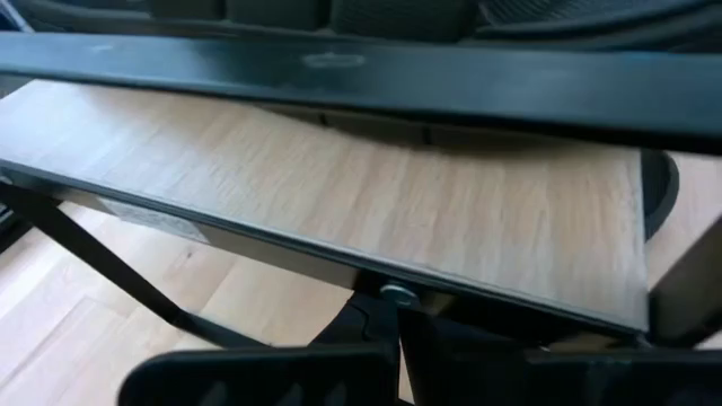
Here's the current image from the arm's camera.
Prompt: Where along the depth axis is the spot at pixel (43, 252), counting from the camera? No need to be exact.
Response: The spot at pixel (43, 252) lies at roughly 0.30 metres from the camera.

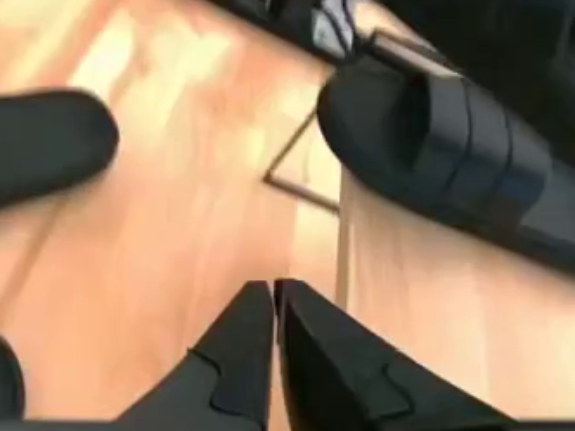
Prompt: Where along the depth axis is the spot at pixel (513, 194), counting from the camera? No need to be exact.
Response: The spot at pixel (513, 194) lies at roughly 0.32 metres from the camera.

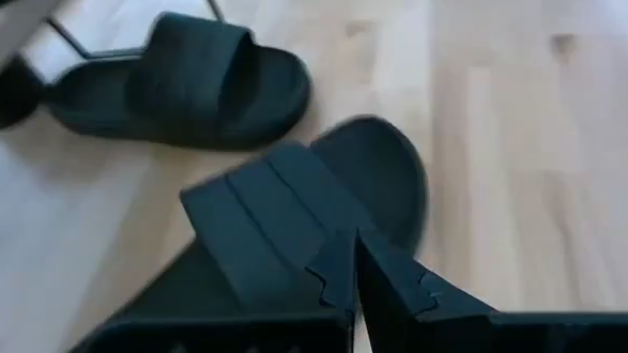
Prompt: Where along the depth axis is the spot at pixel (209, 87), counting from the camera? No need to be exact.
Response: The spot at pixel (209, 87) lies at roughly 0.26 metres from the camera.

